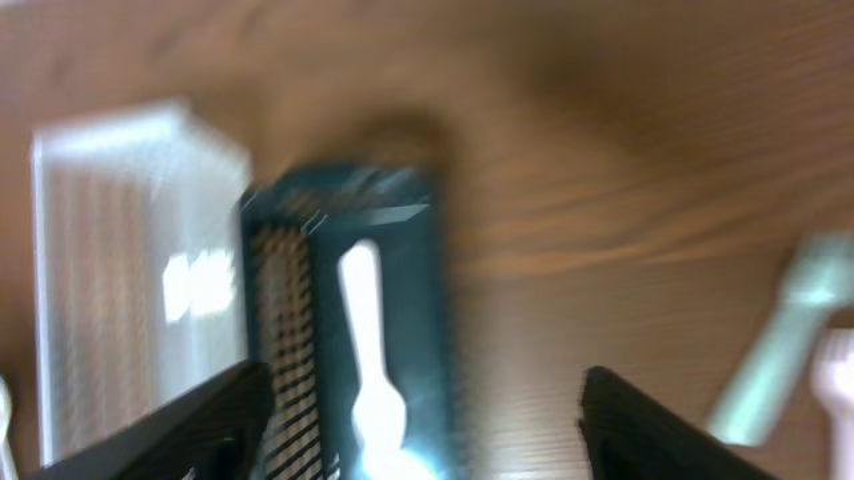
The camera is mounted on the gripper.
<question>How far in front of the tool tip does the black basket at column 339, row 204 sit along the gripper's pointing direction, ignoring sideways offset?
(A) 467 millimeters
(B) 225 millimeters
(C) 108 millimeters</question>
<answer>B</answer>
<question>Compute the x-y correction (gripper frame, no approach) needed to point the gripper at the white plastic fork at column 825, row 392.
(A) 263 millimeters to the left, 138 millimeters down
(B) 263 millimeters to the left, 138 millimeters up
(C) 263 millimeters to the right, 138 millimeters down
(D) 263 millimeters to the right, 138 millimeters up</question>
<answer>C</answer>
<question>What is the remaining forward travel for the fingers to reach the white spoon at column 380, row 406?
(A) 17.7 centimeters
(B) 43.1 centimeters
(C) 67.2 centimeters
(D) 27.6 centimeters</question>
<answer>A</answer>
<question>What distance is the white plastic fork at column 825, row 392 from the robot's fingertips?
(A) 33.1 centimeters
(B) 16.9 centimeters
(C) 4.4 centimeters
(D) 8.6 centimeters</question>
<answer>A</answer>
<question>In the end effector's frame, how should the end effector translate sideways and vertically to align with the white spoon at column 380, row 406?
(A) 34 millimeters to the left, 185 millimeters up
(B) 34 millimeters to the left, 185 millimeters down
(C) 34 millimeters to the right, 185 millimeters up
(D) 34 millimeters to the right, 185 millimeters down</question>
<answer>B</answer>
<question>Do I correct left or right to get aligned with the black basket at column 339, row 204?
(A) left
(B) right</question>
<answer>A</answer>
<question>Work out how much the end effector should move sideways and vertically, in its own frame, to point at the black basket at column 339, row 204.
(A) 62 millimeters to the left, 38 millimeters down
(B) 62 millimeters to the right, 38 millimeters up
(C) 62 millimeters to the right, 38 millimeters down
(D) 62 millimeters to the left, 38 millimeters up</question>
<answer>A</answer>
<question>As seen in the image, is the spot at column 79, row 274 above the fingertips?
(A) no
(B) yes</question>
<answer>B</answer>
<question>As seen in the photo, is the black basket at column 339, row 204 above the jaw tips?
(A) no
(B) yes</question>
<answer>B</answer>
